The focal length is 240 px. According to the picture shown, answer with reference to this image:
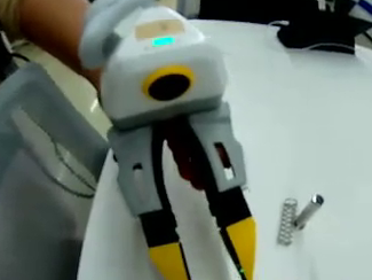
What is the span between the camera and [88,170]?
315 millimetres

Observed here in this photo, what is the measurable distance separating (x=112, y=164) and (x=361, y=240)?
1.061 feet

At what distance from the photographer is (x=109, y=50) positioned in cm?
12.8

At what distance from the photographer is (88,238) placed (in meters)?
0.24

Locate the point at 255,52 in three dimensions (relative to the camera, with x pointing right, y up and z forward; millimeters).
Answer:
(143, 196, 489)

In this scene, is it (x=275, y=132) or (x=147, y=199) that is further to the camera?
(x=275, y=132)

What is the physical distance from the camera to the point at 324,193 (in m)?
0.25

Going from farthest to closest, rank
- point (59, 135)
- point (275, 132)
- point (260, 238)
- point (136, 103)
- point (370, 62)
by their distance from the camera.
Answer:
point (370, 62), point (275, 132), point (59, 135), point (260, 238), point (136, 103)

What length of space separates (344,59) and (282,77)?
0.820 ft

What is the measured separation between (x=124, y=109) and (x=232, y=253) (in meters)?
0.12

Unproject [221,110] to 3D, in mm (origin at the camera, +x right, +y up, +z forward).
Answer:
(25, 21, 171)

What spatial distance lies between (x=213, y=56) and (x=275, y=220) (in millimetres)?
193

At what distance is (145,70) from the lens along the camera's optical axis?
0.374 feet

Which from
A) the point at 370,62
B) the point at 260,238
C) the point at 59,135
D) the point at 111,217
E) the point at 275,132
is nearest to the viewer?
the point at 260,238

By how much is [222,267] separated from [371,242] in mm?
182

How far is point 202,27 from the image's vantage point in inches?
23.42

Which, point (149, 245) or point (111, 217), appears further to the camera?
point (111, 217)

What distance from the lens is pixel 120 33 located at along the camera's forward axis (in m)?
0.12

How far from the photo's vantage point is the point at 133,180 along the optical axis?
154 millimetres

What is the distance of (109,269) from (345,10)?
2740 millimetres

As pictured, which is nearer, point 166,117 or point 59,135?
point 166,117

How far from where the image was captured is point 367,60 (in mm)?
511

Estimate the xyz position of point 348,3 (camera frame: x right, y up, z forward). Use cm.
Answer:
(143.1, 140.5, 165.8)
